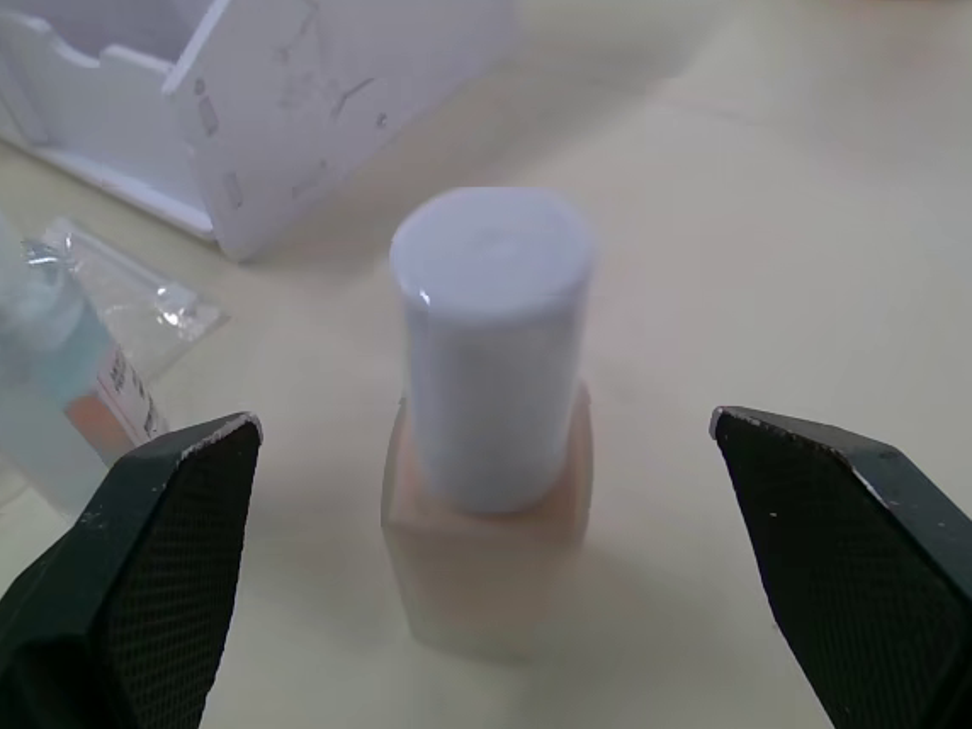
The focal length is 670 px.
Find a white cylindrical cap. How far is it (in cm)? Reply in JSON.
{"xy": [490, 262], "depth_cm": 7.3}
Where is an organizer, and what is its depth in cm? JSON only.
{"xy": [214, 97], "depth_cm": 20.0}
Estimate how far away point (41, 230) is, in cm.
25.4
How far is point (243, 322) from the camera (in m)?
0.218
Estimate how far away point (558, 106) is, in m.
0.286
